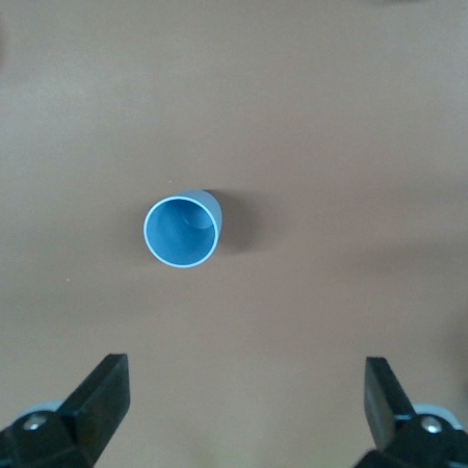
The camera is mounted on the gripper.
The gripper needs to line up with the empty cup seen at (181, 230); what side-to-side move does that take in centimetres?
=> left: 10.7
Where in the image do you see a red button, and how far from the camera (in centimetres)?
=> Can't see any red button.
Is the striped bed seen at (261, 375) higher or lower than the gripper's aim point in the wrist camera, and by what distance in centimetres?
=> No striped bed in view.
